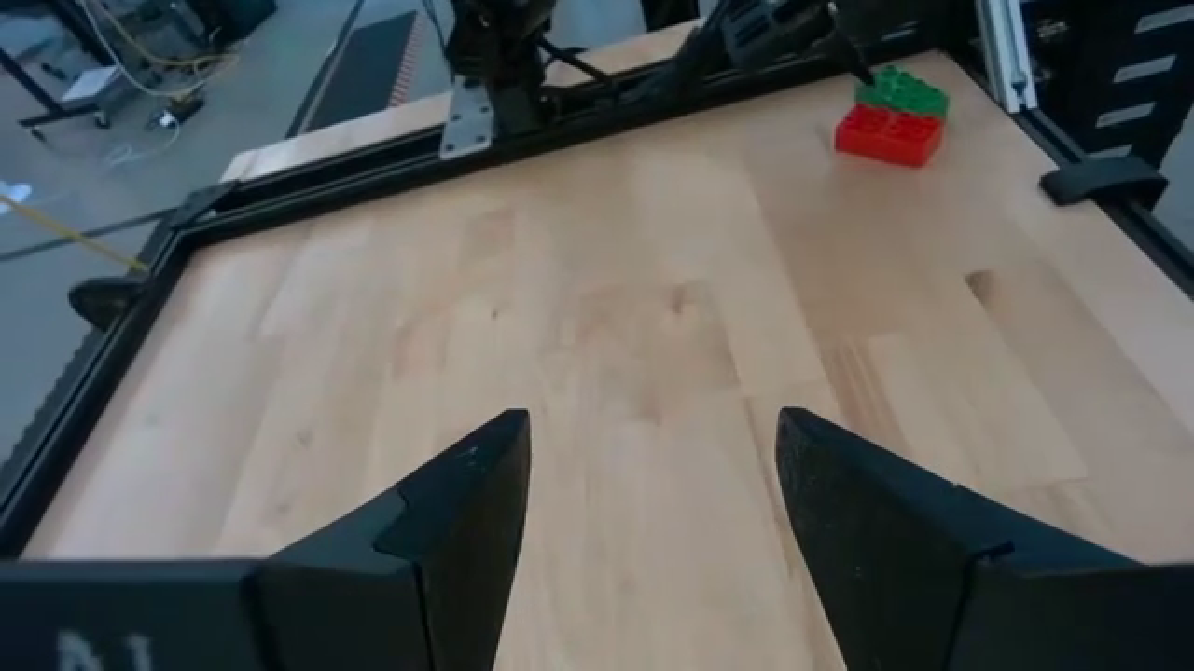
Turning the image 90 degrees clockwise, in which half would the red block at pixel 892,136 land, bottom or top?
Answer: bottom
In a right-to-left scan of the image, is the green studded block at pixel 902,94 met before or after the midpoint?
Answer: before
